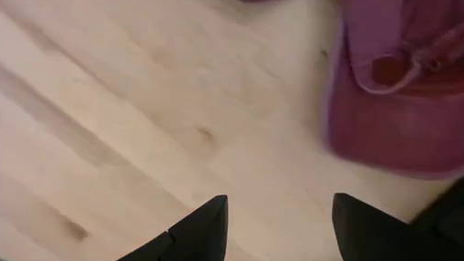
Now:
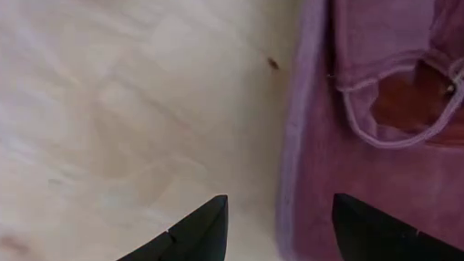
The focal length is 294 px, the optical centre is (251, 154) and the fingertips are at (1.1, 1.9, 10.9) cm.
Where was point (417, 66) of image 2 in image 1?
[399, 52]
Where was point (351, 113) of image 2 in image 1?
[357, 77]
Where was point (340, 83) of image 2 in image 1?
[351, 62]
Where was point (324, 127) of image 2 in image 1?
[346, 83]
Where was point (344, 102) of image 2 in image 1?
[353, 71]
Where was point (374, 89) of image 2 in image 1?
[370, 65]
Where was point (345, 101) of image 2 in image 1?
[353, 71]
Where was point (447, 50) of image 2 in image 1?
[413, 43]
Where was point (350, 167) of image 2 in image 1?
[360, 103]
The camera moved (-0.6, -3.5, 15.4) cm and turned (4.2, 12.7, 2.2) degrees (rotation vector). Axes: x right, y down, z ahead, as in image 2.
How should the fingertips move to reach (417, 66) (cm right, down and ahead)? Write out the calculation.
In image 1: (399, 52)
Lens distortion: small
Without the rotation = (399, 52) rotated by (-4.2, -12.7, -2.2) degrees = (319, 79)
Disparity in x = 319 - 417 = -98 px
Pixels from centre = 319 - 251 = 68 px
Depth = (focal length * move right - pixels from centre * move ahead) / disparity = (294 * (-0.6) - 68 * 15.4) / (-98) = (-176.4 - 1047.2) / (-98) = -1223.6 / (-98) = 12.5 cm
Right of the camera ≈ 7.1 cm
Down from the camera ≈ -3.9 cm
Offset = (right, down, depth) - fingertips = (7.1, -3.9, 12.5) - (1.1, 1.9, 10.9) = (6.0, -5.8, 1.6) cm
Between the fingers? no
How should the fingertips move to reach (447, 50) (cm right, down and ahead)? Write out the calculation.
In image 1: (413, 43)
Lens distortion: small
Without the rotation = (413, 43) rotated by (-4.2, -12.7, -2.2) degrees = (330, 71)
Disparity in x = 330 - 447 = -117 px
Pixels from centre = 330 - 251 = 79 px
Depth = (focal length * move right - pixels from centre * move ahead) / disparity = (294 * (-0.6) - 79 * 15.4) / (-117) = (-176.4 - 1216.6) / (-117) = -1393 / (-117) = 11.9 cm
Right of the camera = (x - centre x) * depth / focal length = (447 - 251) * 11.9 / 294 = 7.9 cm
Down from the camera = (y - centre y) * depth / focal length = (50 - 154) * 11.9 / 294 = -4.2 cm
Offset = (right, down, depth) - fingertips = (7.9, -4.2, 11.9) - (1.1, 1.9, 10.9) = (6.8, -6.1, 1.0) cm
Between the fingers? no
